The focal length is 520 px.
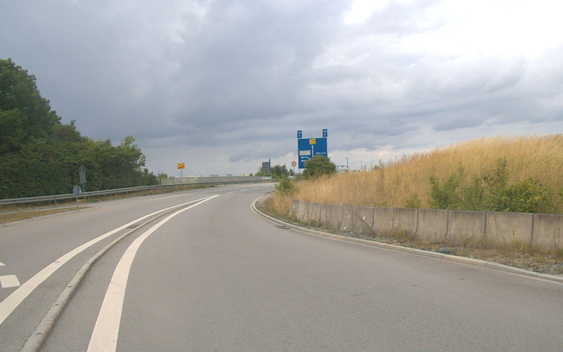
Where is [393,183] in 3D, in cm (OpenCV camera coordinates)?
(430, 27, 1968)

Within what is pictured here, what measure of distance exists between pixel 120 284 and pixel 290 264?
3009 millimetres

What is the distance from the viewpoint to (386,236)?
44.0ft

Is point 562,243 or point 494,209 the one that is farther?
point 494,209

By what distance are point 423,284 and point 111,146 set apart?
52205 mm

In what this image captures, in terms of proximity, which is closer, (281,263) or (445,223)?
(281,263)

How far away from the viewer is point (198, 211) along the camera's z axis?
2859 centimetres

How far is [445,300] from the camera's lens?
6.48m

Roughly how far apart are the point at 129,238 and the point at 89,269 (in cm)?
609

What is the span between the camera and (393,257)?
33.4ft

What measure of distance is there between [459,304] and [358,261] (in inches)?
140

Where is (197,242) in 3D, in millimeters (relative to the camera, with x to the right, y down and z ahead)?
(-2232, 1689, 13828)

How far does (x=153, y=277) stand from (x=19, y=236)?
35.4ft

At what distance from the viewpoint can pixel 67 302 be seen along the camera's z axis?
6668 mm

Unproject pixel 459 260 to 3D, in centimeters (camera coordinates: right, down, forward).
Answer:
(330, 150, 955)

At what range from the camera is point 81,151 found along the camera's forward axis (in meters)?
51.4

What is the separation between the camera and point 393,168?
78.8 feet

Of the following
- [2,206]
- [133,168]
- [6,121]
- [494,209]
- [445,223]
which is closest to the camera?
[494,209]

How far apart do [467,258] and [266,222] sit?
1240cm

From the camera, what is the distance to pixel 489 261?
896 cm

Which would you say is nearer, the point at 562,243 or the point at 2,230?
the point at 562,243

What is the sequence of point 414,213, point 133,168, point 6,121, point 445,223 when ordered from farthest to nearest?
point 133,168 > point 6,121 > point 414,213 > point 445,223

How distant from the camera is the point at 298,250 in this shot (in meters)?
11.7
